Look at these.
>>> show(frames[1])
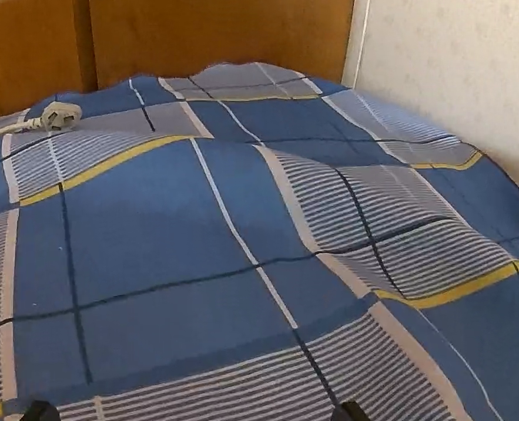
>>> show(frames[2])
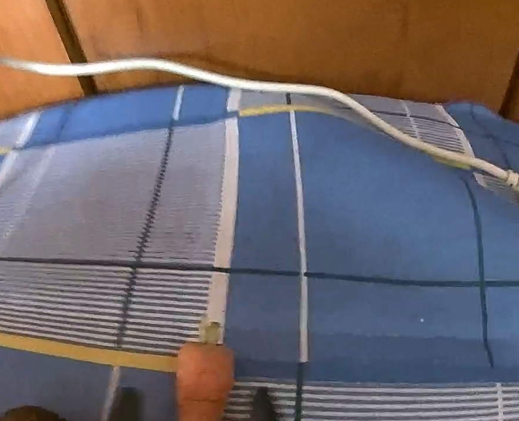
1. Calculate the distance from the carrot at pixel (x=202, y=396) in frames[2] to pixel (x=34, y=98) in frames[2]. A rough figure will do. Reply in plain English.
Approximately 31 centimetres.
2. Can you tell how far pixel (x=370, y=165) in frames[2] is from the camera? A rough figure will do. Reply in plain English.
18 centimetres from the camera.
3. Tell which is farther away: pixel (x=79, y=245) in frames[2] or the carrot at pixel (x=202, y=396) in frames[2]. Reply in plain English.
pixel (x=79, y=245) in frames[2]
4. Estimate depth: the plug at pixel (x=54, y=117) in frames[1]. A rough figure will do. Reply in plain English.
Close to 28 centimetres.
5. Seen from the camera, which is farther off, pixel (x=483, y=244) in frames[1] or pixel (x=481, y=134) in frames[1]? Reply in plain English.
I think pixel (x=481, y=134) in frames[1].
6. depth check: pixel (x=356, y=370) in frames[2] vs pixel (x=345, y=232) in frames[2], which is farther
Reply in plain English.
Pixel (x=345, y=232) in frames[2] sits farther back.
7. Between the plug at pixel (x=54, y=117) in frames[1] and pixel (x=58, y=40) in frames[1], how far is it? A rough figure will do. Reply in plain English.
My estimate is 15 centimetres.
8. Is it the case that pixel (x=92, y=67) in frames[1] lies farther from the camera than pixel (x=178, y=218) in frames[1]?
yes
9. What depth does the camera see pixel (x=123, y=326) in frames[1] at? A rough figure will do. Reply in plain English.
Looks like 15 centimetres.
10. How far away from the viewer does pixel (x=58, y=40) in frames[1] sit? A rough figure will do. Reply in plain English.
It's 35 centimetres away.
